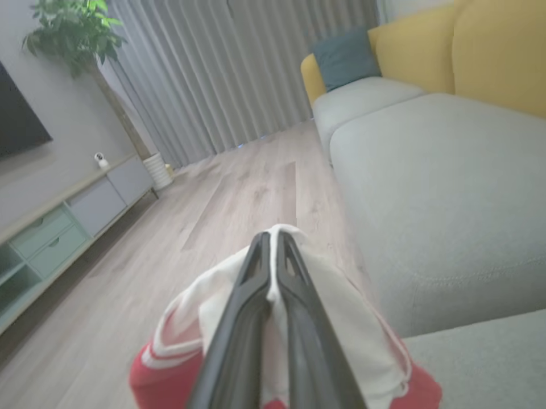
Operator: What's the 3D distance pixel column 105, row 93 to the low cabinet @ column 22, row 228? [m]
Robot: 1.83 metres
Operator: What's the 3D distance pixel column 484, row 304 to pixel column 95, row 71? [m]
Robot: 3.44 metres
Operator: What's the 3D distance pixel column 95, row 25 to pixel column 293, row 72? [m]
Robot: 2.00 metres
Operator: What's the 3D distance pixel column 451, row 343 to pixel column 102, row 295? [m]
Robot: 1.72 metres
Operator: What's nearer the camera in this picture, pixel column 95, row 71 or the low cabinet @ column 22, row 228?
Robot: the low cabinet @ column 22, row 228
